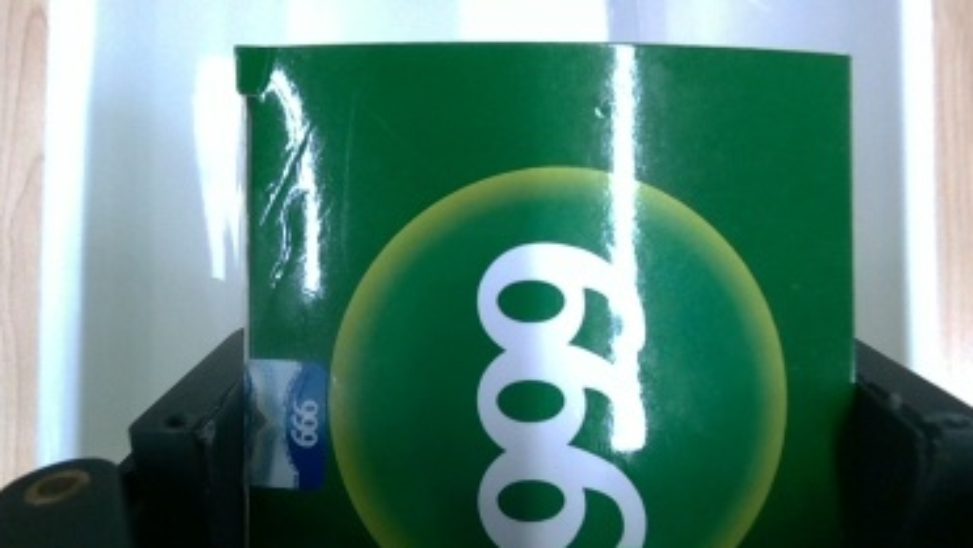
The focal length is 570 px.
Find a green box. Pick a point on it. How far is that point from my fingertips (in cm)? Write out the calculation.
Where the fingertips would meet: pixel (529, 347), depth: about 11.2 cm
Green box: pixel (552, 213), depth: about 7.2 cm
Forward = object depth - fingertip depth = 7.2 - 11.2 = -4.0 cm
Right of the fingertips: about 0.0 cm
Down from the fingertips: about -1.9 cm
Total distance = sqrt(forward^2 + right^2 + down^2) = sqrt((-4.0)^2 + 0.0^2 + (-1.9)^2) = 4.4 cm
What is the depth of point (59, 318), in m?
0.22
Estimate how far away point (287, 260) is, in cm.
7.3
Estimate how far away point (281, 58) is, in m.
0.07
